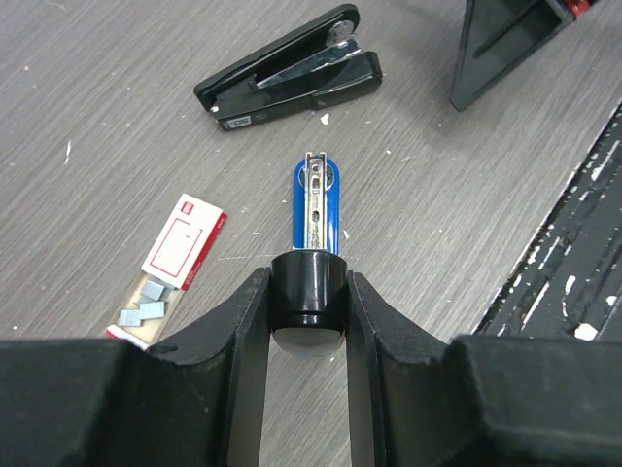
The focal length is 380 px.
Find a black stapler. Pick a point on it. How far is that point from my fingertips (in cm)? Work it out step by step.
Where the fingertips would meet: at (305, 278), depth ≈ 14.9 cm
Black stapler: at (316, 68), depth ≈ 31.8 cm
Forward = object depth - fingertip depth = 31.8 - 14.9 = 16.9 cm
Right of the fingertips ≈ 0.7 cm
Down from the fingertips ≈ -15.6 cm
Total distance = √(forward² + right² + down²) = √(16.9² + 0.7² + (-15.6)²) = 23.0 cm
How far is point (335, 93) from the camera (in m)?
0.32
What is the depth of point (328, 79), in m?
0.31
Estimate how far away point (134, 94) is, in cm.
36.4
